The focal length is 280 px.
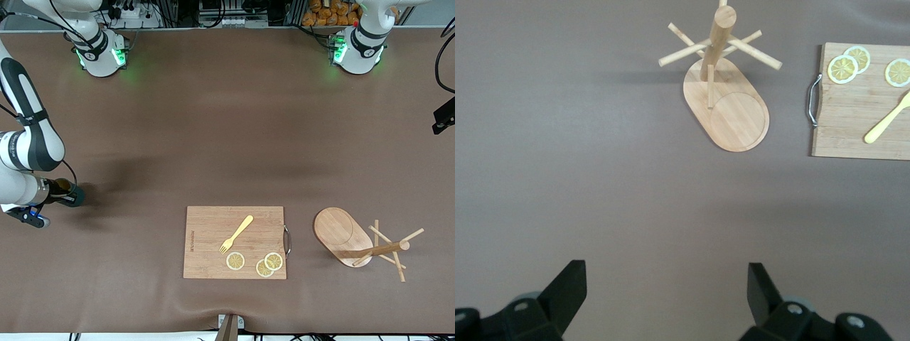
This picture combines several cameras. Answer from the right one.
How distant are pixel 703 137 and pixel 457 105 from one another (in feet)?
1.769

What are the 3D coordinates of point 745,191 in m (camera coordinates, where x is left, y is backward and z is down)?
(-0.137, -0.623, 0.040)

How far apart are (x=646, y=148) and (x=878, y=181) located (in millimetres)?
530

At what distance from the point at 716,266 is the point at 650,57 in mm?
490

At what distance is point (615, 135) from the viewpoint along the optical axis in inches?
23.87

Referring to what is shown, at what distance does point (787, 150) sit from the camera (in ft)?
2.011

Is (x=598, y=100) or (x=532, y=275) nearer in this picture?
(x=598, y=100)

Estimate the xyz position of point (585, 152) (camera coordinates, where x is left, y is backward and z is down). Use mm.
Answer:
(219, -610, -47)

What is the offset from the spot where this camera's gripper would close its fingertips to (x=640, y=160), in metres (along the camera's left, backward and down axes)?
(0.087, -0.449, -0.092)

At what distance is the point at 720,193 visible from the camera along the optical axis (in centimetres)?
62.3

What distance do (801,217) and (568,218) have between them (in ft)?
1.746

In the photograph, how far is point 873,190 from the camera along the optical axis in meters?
0.624

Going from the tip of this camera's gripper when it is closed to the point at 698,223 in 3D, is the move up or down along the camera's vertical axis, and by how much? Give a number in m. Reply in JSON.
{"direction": "down", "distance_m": 0.053}

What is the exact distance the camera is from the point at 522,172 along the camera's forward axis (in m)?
0.614

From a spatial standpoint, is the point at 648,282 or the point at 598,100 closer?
the point at 598,100

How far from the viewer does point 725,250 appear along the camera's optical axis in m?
0.638

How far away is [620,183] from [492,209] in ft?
0.988

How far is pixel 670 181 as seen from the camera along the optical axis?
619mm

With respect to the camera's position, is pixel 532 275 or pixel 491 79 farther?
pixel 532 275

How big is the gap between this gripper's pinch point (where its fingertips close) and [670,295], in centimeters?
53.7

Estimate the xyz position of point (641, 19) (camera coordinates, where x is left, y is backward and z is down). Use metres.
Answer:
(0.091, -0.578, -0.326)

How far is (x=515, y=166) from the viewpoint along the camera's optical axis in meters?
0.612

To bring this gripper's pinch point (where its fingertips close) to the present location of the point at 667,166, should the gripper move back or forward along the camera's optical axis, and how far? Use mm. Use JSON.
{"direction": "forward", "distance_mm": 451}

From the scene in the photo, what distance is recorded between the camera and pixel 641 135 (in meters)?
0.606

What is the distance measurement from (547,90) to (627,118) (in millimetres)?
182
